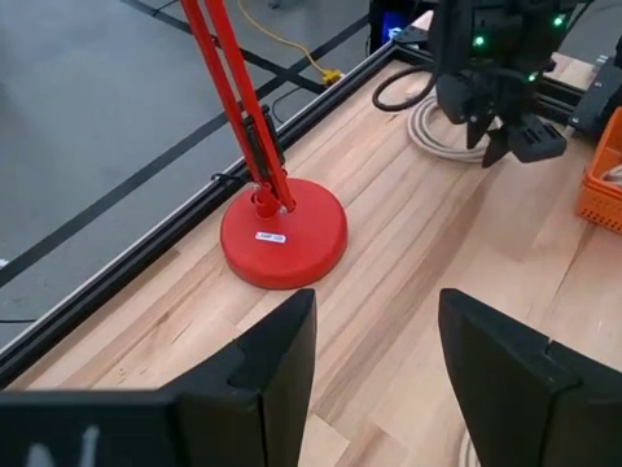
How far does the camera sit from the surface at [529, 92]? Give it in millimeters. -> 430 millimeters
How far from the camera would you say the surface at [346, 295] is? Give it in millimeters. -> 455 millimeters
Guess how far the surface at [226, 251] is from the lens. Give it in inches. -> 18.7 inches
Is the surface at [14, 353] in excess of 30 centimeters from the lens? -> Yes
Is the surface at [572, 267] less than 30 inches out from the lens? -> Yes
